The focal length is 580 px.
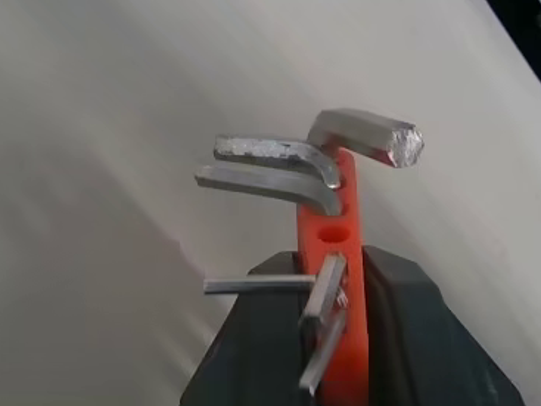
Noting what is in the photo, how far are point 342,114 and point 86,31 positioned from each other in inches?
3.06

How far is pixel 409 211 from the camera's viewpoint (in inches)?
8.45

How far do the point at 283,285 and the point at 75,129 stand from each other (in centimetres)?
6.6

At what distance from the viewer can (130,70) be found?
0.140 m

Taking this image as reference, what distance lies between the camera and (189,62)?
160 millimetres

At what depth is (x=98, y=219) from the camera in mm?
112

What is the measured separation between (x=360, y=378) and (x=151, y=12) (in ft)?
0.400

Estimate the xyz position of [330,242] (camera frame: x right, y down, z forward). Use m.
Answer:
(0.009, 0.006, 0.085)

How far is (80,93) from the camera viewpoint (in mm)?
125

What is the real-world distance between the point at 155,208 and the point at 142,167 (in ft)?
0.033

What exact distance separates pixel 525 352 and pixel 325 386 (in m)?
0.190

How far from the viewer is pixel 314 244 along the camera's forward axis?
0.267 ft

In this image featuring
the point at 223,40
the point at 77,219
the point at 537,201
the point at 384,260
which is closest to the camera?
the point at 384,260

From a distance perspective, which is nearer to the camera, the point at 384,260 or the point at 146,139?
the point at 384,260

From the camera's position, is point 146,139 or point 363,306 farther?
point 146,139

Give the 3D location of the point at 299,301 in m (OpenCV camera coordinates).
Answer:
(0.004, 0.013, 0.075)

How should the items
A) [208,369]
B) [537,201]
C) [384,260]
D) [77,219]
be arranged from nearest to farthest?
[208,369]
[384,260]
[77,219]
[537,201]

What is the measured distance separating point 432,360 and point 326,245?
23 mm

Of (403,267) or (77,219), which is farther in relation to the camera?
(77,219)

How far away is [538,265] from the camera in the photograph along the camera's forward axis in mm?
297

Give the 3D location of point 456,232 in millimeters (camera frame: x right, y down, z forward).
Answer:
(76, 12, 238)

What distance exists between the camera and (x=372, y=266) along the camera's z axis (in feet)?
0.279

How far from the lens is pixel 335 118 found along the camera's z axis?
0.285 feet
